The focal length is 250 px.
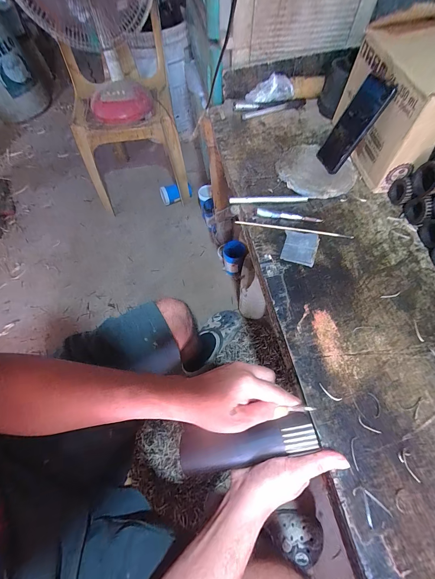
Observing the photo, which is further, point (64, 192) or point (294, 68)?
point (64, 192)

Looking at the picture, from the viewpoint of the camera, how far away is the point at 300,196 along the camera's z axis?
0.53m

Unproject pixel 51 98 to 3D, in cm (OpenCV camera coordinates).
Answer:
(-113.9, -130.8, 172.6)

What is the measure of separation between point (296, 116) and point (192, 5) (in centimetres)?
67.0

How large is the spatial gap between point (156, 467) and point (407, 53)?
1.10 meters

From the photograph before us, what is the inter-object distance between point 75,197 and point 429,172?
145.2 centimetres

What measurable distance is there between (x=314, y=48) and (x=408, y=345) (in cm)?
80.0

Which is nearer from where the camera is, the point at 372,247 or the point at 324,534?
the point at 372,247

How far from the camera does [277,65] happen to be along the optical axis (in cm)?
67.3

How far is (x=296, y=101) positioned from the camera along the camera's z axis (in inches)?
27.20

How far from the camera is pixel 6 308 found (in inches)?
40.23

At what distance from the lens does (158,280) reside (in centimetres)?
109.6

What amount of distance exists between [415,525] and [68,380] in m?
0.43

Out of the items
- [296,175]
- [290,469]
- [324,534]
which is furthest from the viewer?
[324,534]

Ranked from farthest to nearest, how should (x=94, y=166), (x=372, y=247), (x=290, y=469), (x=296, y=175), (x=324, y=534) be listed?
(x=94, y=166) > (x=324, y=534) > (x=296, y=175) > (x=372, y=247) > (x=290, y=469)

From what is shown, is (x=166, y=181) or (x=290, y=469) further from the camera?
(x=166, y=181)

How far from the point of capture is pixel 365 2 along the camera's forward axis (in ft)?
2.04

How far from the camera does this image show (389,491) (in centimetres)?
30.1

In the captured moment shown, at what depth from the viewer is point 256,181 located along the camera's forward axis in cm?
57.1

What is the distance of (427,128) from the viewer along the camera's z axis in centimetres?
42.5

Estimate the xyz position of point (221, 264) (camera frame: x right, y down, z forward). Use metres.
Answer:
(0.016, -0.109, 1.083)

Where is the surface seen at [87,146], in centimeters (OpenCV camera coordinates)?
(-49.5, -54.4, 96.0)

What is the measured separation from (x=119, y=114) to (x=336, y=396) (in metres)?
1.10
